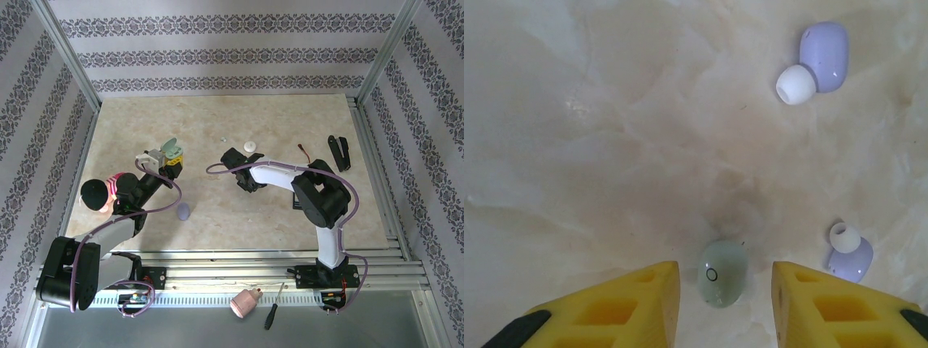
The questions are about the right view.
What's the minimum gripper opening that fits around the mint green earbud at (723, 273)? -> ~16 mm
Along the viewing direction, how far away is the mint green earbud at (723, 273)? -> ~98 mm
